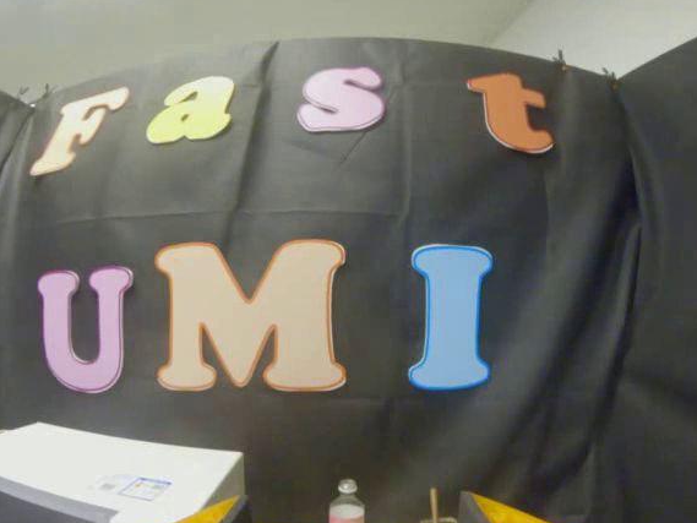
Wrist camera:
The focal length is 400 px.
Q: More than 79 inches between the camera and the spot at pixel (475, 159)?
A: Nope.
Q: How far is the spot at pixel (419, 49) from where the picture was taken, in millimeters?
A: Roughly 927 millimeters.
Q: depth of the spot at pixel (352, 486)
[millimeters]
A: Roughly 556 millimeters.
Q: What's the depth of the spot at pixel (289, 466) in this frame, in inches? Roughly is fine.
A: Roughly 26 inches.
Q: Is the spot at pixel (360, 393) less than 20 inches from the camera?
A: Nope.
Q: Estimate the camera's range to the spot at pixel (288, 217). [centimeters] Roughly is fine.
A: Roughly 79 centimeters.
